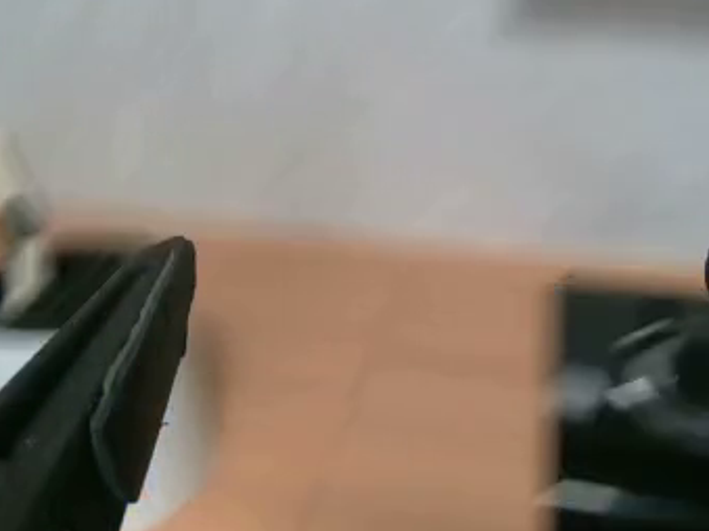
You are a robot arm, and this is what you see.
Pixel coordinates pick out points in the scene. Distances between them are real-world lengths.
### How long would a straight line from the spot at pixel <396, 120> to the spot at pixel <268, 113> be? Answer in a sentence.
The distance separating the spot at pixel <396, 120> and the spot at pixel <268, 113> is roughly 0.175 m.

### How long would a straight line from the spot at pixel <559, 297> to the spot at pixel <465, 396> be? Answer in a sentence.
The distance separating the spot at pixel <559, 297> and the spot at pixel <465, 396> is roughly 0.227 m.

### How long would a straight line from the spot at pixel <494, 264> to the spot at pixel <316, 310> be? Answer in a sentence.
The distance separating the spot at pixel <494, 264> and the spot at pixel <316, 310> is roughly 0.255 m.

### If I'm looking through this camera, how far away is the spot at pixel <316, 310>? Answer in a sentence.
Along the camera's viewing axis, the spot at pixel <316, 310> is 0.824 m out.

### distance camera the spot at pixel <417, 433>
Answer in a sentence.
From the look of it, the spot at pixel <417, 433> is 0.633 m from the camera.

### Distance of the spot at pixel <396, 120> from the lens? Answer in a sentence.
The distance between the lens and the spot at pixel <396, 120> is 0.905 m.

